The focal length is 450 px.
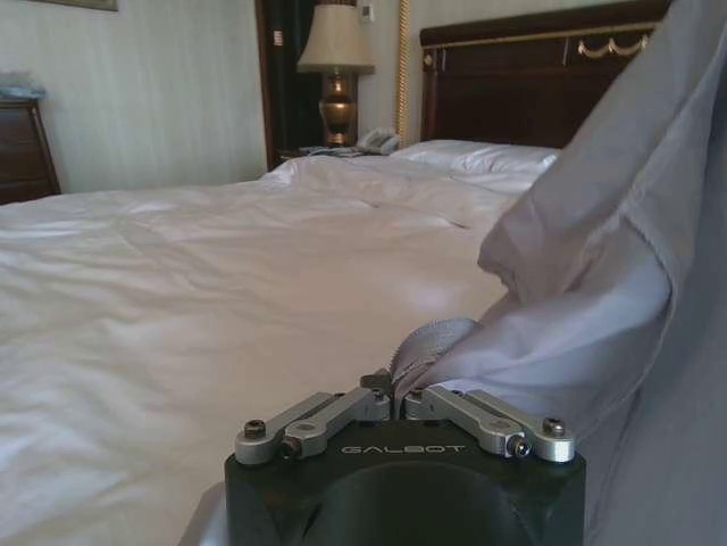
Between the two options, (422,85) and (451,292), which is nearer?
(451,292)

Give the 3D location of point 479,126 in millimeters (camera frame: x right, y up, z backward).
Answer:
(550, 732, -2147)

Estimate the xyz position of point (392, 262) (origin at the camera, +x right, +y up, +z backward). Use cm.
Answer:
(4.8, 3.0, -80.1)

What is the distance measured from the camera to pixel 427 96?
2.293 metres

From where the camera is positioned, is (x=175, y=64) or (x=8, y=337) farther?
(x=175, y=64)

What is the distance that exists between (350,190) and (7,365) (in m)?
1.027

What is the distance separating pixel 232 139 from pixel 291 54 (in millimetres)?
816

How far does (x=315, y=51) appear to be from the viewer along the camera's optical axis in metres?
2.396

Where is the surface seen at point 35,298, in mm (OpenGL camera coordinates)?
(-486, -29, -654)

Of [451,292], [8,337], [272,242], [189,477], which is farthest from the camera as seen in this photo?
[272,242]

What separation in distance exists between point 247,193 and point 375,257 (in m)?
0.750

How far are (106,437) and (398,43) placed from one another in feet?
8.305

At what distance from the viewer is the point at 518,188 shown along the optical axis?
1.157 m

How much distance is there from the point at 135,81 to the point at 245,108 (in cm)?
82.1

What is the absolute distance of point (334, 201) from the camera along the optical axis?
1252mm

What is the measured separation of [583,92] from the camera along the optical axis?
5.783ft

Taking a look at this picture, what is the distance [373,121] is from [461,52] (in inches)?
30.01

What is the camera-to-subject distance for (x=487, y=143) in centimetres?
199.5

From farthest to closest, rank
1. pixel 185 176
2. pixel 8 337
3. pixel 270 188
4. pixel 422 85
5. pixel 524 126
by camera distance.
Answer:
pixel 185 176, pixel 422 85, pixel 524 126, pixel 270 188, pixel 8 337

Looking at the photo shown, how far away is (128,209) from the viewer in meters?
1.193

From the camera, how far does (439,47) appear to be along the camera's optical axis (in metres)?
2.170

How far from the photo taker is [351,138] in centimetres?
270.9

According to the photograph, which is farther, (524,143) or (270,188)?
(524,143)
